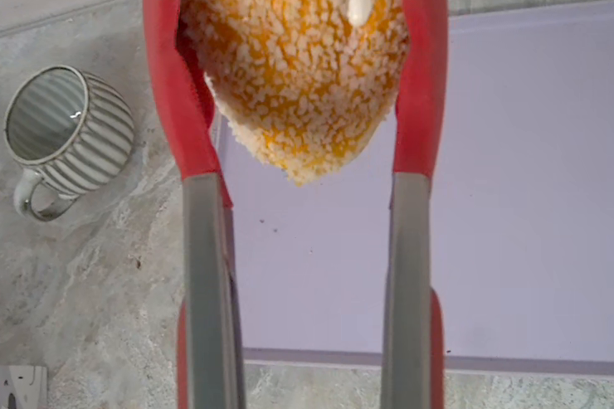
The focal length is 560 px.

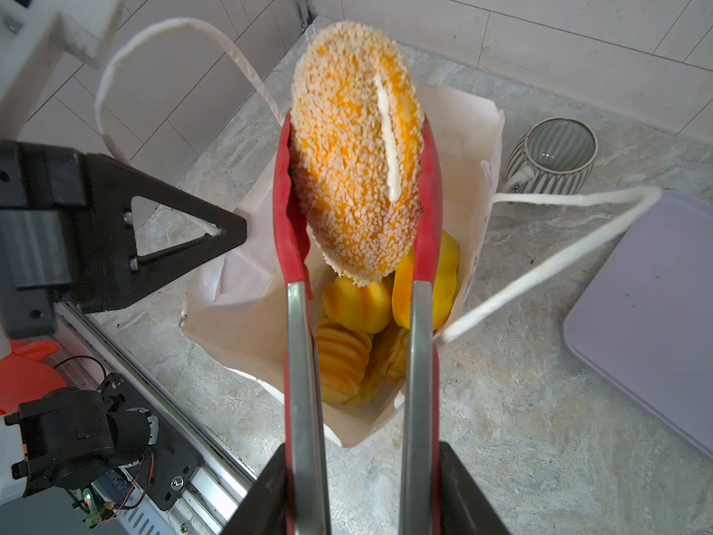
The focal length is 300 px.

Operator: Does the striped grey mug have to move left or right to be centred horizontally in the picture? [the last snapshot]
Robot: left
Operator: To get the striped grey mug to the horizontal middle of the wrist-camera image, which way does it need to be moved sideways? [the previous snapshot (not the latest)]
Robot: right
